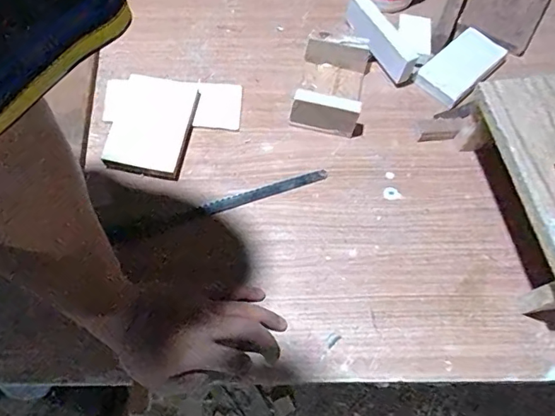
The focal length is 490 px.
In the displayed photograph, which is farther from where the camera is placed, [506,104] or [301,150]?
[301,150]

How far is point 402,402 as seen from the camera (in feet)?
3.802

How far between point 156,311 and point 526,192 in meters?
0.360

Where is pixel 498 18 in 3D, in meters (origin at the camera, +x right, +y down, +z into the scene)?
(0.304, -0.263, 0.691)

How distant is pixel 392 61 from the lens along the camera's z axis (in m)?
0.622

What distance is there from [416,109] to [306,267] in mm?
249

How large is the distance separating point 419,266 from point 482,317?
77 millimetres

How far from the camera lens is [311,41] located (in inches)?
24.02

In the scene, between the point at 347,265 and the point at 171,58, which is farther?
the point at 171,58

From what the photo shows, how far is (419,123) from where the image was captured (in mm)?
610

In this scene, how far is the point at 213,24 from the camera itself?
26.27 inches

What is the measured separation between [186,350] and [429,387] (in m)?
0.887

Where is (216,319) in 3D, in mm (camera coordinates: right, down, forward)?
(-58, 103, 454)

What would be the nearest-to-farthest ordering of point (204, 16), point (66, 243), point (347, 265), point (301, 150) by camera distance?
point (66, 243) → point (347, 265) → point (301, 150) → point (204, 16)

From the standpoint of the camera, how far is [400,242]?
0.552 meters

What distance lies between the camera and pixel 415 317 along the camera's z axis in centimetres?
52.0

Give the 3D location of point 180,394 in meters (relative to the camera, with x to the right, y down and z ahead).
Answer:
(-0.225, 0.429, 1.134)

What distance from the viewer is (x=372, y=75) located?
2.108ft

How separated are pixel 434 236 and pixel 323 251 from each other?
4.91 inches

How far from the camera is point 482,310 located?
1.732 feet

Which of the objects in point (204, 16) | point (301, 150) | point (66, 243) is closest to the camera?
point (66, 243)

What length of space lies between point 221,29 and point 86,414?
920 millimetres

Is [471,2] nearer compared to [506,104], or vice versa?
[506,104]
